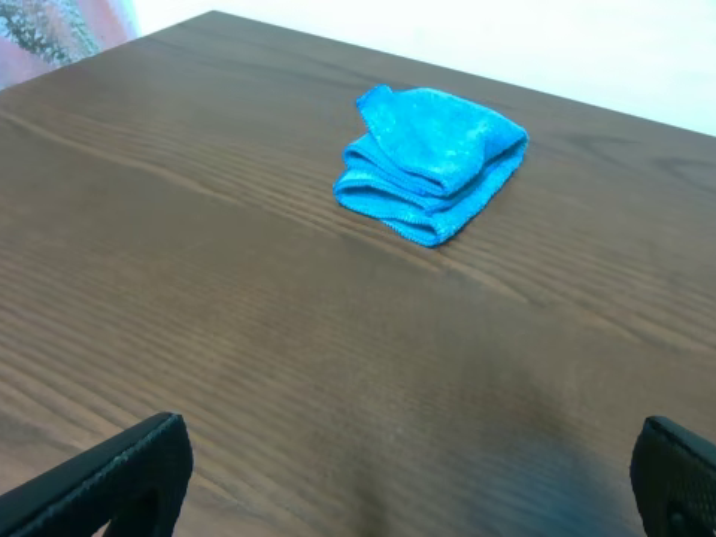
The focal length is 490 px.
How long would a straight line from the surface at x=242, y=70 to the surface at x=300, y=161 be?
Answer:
roughly 20.4 centimetres
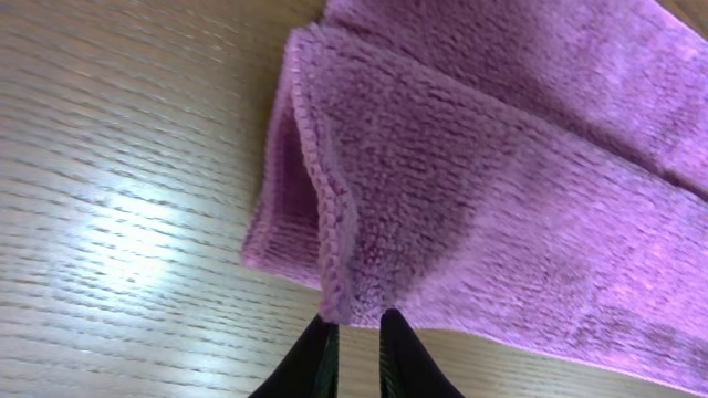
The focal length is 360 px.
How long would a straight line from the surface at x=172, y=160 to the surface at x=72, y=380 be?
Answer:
roughly 8.8 centimetres
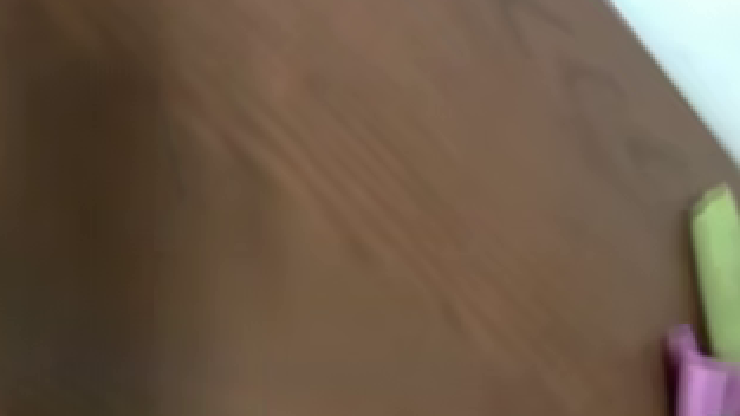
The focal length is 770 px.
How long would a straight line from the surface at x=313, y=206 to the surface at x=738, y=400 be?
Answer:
roughly 44.8 centimetres
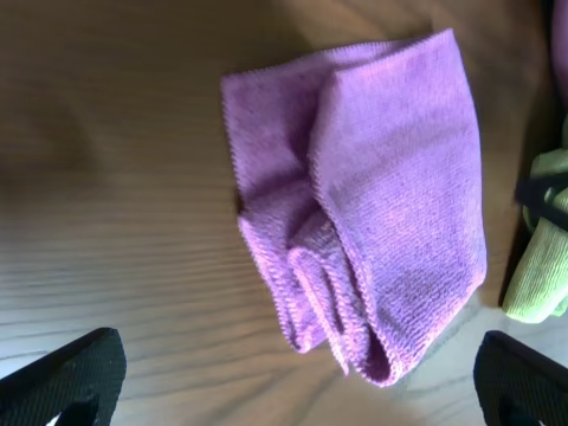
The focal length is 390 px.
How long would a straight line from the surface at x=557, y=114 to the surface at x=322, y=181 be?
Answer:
roughly 31.4 centimetres
